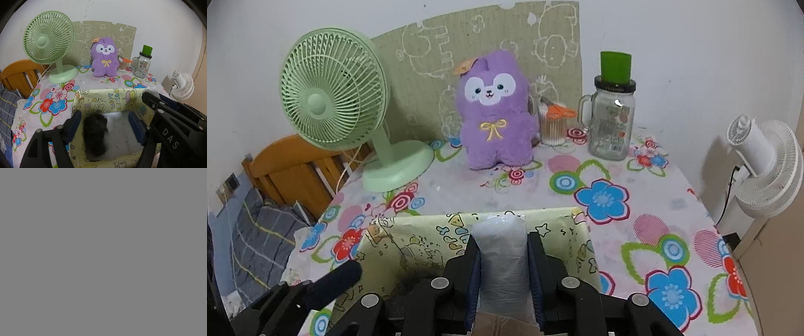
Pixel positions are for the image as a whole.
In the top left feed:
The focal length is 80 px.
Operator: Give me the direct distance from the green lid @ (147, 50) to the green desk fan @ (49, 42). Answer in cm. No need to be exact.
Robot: Straight line: 42 cm.
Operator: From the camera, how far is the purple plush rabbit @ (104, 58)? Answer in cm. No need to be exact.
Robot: About 35 cm from the camera.
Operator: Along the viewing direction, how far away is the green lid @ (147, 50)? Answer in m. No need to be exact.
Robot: 0.32 m, roughly.
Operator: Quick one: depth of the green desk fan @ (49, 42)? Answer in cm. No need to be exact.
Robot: Depth: 18 cm.
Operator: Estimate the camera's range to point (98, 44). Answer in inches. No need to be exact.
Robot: Maybe 14 in.
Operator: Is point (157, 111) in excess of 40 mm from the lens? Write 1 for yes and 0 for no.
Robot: 1
